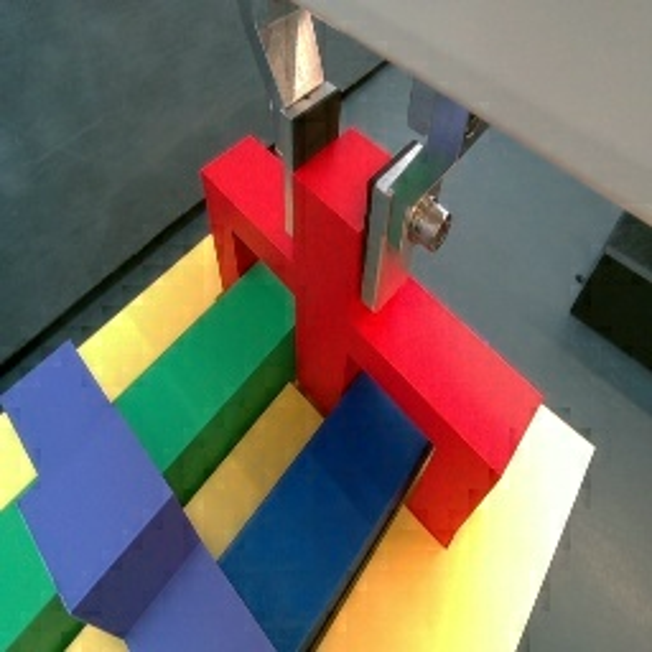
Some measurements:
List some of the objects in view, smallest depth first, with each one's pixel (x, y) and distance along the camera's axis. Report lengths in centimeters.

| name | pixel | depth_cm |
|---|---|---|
| purple block | [118, 546] | 10.1 |
| blue block | [105, 525] | 10.4 |
| blue block | [197, 609] | 12.3 |
| blue block | [301, 551] | 14.4 |
| blue block | [54, 408] | 15.6 |
| yellow board | [416, 594] | 16.4 |
| green block | [199, 398] | 17.5 |
| yellow board | [245, 477] | 18.5 |
| yellow board | [146, 327] | 22.6 |

